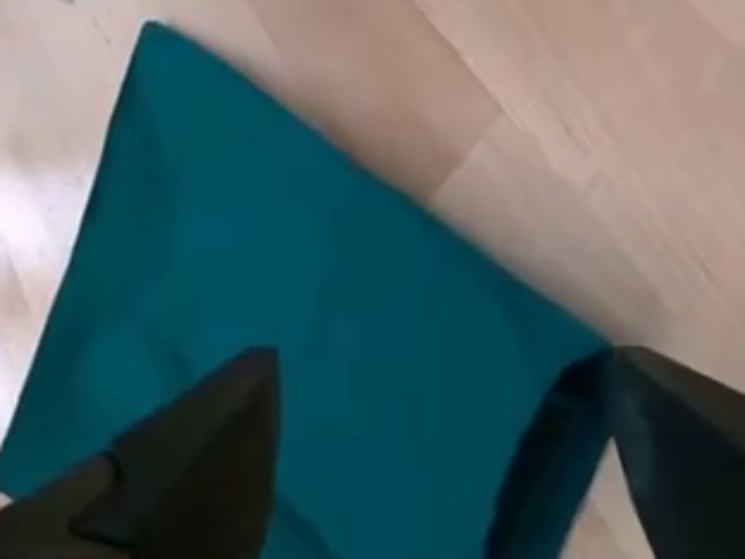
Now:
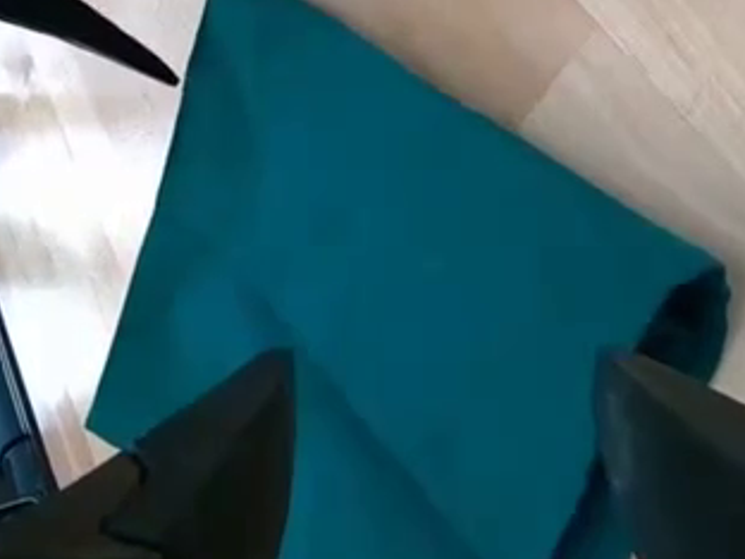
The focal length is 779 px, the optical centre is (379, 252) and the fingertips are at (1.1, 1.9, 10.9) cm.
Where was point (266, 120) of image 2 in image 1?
[186, 178]
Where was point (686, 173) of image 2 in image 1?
[581, 253]
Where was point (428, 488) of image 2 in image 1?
[336, 550]
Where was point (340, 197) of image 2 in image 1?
[257, 257]
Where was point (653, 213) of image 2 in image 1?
[550, 292]
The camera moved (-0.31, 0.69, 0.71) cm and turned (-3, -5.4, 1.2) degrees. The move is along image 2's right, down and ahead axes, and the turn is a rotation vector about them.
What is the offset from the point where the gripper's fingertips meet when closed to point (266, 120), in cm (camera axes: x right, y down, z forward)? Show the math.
Same point in image 1: (186, 178)
Lens distortion: small
Without the rotation = (186, 178) rotated by (3, 5.4, -1.2) degrees = (260, 142)
Shift in y = 142 - 120 = 22 px
Pixels from centre = 142 - 252 = -110 px
Depth = (focal length * move down - pixels from centre * move ahead) / shift = (779 * 0.69 - (-110) * 0.71) / 22 = (537.51 - (-78.1)) / 22 = 615.61 / 22 = 28.0 cm
Right of the camera = (x - centre x) * depth / focal length = (266 - 379) * 28.0 / 779 = -4.1 cm
Down from the camera = (y - centre y) * depth / focal length = (120 - 252) * 28.0 / 779 = -4.7 cm
From the fingertips = (right, down, depth) - fingertips = (-4.1, -4.7, 28.0) - (1.1, 1.9, 10.9) = (-5.2, -6.6, 17.1) cm
Between the fingers? no
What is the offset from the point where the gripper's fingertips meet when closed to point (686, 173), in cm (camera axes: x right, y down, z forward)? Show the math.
Same point in image 1: (581, 253)
Lens distortion: small
Without the rotation = (581, 253) rotated by (3, 5.4, -1.2) degrees = (661, 206)
Shift in y = 206 - 173 = 33 px
Pixels from centre = 206 - 252 = -46 px
Depth = (focal length * move down - pixels from centre * move ahead) / shift = (779 * 0.69 - (-46) * 0.71) / 33 = (537.51 - (-32.66)) / 33 = 570.17 / 33 = 17.3 cm
Right of the camera = (x - centre x) * depth / focal length = (686 - 379) * 17.3 / 779 = 6.8 cm
Down from the camera = (y - centre y) * depth / focal length = (173 - 252) * 17.3 / 779 = -1.8 cm
From the fingertips = (right, down, depth) - fingertips = (6.8, -1.8, 17.3) - (1.1, 1.9, 10.9) = (5.7, -3.7, 6.4) cm
Between the fingers? no
